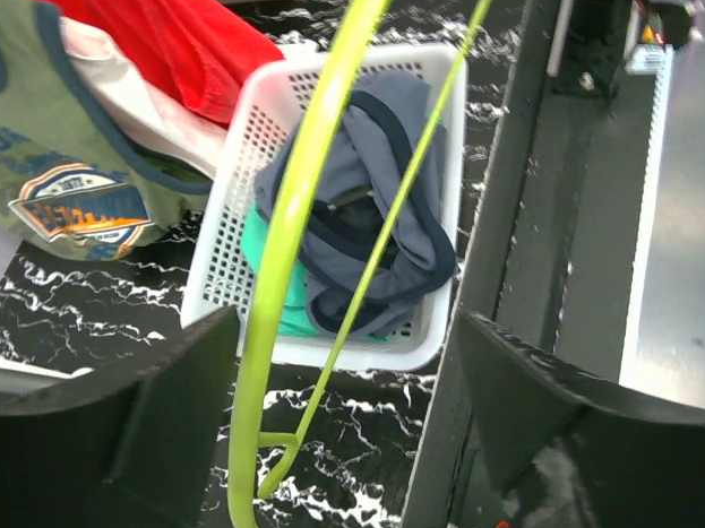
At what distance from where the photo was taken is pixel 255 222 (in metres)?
0.493

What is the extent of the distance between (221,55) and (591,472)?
0.524m

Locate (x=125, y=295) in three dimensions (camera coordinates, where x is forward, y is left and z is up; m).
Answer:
(0.614, 0.317, -0.044)

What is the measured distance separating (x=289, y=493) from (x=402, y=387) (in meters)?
0.161

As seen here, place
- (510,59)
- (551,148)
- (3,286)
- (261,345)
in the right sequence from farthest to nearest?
1. (3,286)
2. (510,59)
3. (551,148)
4. (261,345)

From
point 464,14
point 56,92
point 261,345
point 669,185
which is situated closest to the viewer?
point 261,345

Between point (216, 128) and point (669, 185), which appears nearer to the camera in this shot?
point (669, 185)

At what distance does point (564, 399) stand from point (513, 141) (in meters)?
0.497

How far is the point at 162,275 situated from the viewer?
0.607 m

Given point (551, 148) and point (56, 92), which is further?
point (551, 148)

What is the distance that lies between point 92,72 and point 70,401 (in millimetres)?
398

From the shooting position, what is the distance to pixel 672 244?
427mm

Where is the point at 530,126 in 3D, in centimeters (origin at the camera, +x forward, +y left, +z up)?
(52.2, -21.2, 16.5)

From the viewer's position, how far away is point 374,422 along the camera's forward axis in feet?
1.498

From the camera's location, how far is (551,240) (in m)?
0.463

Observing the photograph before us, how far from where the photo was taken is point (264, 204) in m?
0.441

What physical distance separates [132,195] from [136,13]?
0.713 ft

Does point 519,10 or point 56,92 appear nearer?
point 56,92

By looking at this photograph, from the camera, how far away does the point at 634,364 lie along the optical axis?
0.401 m

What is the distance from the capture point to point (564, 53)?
1.752 feet

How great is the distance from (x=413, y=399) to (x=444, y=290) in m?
0.146

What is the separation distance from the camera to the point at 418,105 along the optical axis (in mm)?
387

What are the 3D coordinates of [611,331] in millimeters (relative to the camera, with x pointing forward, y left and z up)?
(415, -247, -65)
